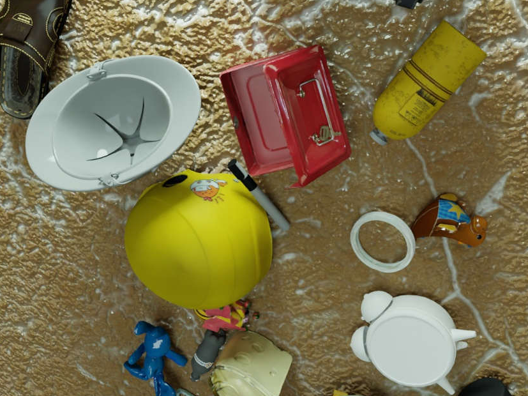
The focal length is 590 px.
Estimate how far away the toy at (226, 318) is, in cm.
93.5
